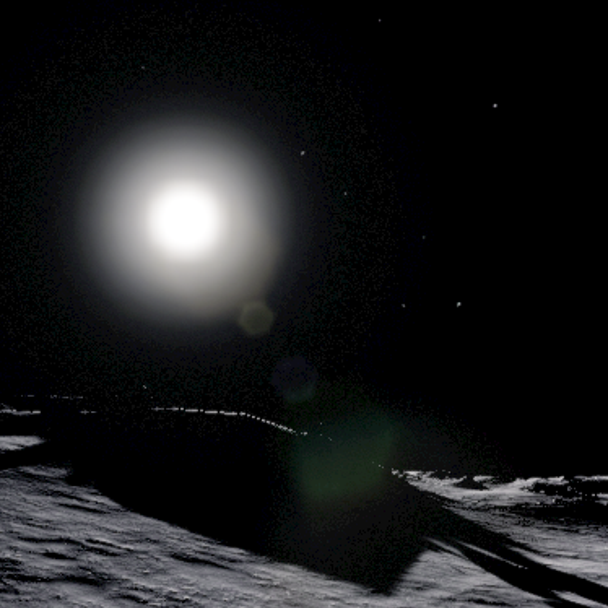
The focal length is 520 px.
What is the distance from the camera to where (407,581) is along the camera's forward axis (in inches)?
419

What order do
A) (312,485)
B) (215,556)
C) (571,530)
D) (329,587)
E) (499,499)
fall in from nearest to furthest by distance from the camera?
(329,587)
(215,556)
(312,485)
(571,530)
(499,499)

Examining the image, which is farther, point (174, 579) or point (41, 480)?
point (41, 480)

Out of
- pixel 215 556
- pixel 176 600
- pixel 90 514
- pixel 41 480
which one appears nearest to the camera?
pixel 176 600

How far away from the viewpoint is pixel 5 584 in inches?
243

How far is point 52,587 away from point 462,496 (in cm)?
4461

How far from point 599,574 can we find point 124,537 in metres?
14.0

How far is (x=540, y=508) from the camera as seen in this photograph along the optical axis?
4167 cm

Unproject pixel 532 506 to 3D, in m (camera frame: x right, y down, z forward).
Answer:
(18.39, 16.82, 42.23)

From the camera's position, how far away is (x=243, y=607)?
7.09 m

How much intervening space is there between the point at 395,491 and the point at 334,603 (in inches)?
965

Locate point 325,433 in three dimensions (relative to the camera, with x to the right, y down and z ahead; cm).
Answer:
(143, 951, 3654)

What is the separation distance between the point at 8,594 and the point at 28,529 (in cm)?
343

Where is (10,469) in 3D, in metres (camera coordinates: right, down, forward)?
(-9.00, 5.14, 14.96)

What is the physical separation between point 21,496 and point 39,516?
193cm

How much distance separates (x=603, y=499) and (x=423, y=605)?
153ft

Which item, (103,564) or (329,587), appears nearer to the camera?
(103,564)

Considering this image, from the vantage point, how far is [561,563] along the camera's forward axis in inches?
669

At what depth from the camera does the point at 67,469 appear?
17206 millimetres

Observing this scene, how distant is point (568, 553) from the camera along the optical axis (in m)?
20.2

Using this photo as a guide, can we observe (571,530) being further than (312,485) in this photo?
Yes

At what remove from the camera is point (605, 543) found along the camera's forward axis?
87.2 ft

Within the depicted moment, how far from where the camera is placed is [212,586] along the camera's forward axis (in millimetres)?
7780
